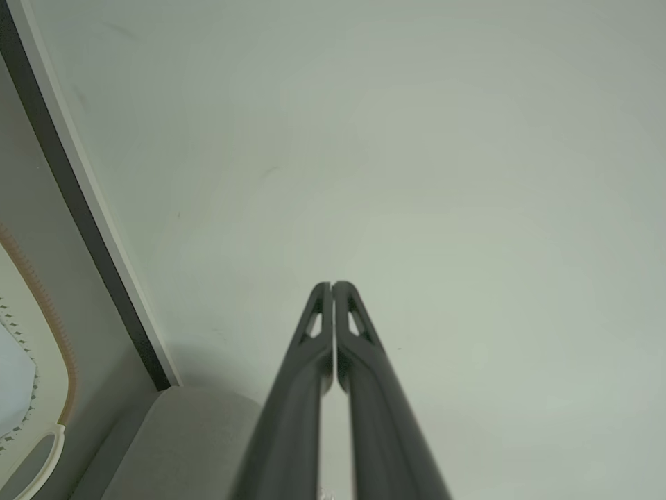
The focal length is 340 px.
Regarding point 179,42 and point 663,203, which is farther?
point 663,203

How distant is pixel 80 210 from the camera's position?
59.8cm

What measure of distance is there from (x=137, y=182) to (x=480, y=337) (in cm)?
73.4

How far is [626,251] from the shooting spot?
60.2 centimetres

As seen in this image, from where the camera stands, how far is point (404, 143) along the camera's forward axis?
0.531 m

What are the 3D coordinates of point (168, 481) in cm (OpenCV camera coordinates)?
(-26.7, 37.8, 52.0)

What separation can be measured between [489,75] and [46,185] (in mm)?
718

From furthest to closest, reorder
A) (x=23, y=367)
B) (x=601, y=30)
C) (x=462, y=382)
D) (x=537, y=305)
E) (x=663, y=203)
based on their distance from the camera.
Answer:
(x=462, y=382)
(x=537, y=305)
(x=663, y=203)
(x=601, y=30)
(x=23, y=367)

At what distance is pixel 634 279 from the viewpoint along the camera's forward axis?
0.627 meters

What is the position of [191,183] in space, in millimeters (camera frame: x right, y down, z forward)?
(-239, -113, 574)

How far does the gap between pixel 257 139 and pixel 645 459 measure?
129.7 centimetres

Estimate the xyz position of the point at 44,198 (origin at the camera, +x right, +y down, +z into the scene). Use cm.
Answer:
(-48.4, -8.6, 54.7)

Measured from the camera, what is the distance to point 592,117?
19.71 inches

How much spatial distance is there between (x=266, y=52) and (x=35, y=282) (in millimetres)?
412

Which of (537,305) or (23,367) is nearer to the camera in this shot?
(23,367)

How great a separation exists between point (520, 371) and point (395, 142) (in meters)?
0.597

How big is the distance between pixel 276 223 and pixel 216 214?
10.7 cm

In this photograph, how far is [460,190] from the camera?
565mm

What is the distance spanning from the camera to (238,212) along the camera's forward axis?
59.8cm

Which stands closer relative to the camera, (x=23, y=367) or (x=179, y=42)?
(x=23, y=367)

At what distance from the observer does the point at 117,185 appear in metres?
0.578

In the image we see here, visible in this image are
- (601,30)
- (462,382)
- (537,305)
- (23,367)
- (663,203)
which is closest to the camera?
(23,367)

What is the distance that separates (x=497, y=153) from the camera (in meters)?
0.534
